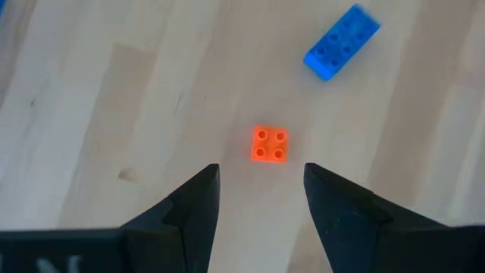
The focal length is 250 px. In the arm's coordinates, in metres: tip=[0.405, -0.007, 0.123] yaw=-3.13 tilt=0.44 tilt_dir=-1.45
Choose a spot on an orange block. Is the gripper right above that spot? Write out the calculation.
Orange block: at (270, 136)
Going straight down, the gripper lands at: (259, 165)
Error right in the image ≈ 0.009 m
Error up in the image ≈ 0.027 m
Image right, in the arm's axes = (cos(yaw), sin(yaw)) = (cos(-3.13), sin(-3.13)) = (-1.000, -0.012)
Image up, in the arm's axes = (-sin(yaw), cos(yaw)) = (0.012, -1.000)
Move = error right * image right + error up * image up = 0.009 * (-1.000, -0.012) + 0.027 * (0.012, -1.000) = (-0.009, -0.027) m
Goal = tip + move = (0.405, -0.007) + (-0.009, -0.027) = (0.396, -0.034) m
Distance to move = sqrt((-0.009)^2 + (-0.027)^2) = 0.028 m
Lined up (within 0.02 m)? 0.028 >= 0.02, so no
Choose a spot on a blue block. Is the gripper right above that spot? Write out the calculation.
Blue block: at (351, 32)
Going straight down, the gripper lands at: (259, 165)
Error right in the image ≈ 0.082 m
Error up in the image ≈ 0.121 m
Image right, in the arm's axes = (cos(yaw), sin(yaw)) = (cos(-3.13), sin(-3.13)) = (-1.000, -0.012)
Image up, in the arm's axes = (-sin(yaw), cos(yaw)) = (0.012, -1.000)
Move = error right * image right + error up * image up = 0.082 * (-1.000, -0.012) + 0.121 * (0.012, -1.000) = (-0.081, -0.122) m
Goal = tip + move = (0.405, -0.007) + (-0.081, -0.122) = (0.324, -0.129) m
Distance to move = sqrt((-0.081)^2 + (-0.122)^2) = 0.146 m
Lined up (within 0.02 m)? 0.146 >= 0.02, so no
